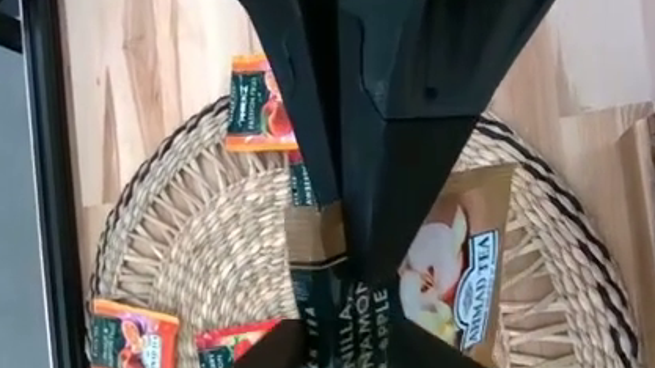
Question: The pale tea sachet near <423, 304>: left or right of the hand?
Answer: Right.

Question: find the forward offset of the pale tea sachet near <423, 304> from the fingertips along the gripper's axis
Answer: Approx. 1.4 cm.

